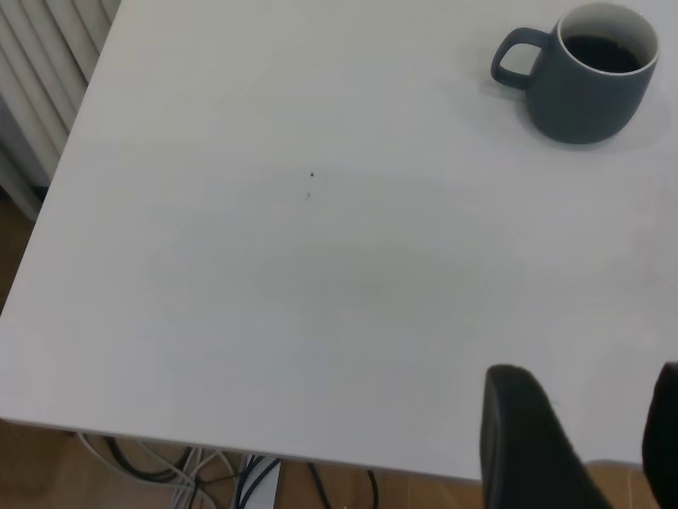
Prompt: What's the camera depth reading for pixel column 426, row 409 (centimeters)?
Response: 46

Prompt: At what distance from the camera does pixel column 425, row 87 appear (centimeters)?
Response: 59

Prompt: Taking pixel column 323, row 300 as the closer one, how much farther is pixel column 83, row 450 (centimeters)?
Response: 89

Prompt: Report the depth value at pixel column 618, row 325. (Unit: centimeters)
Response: 49

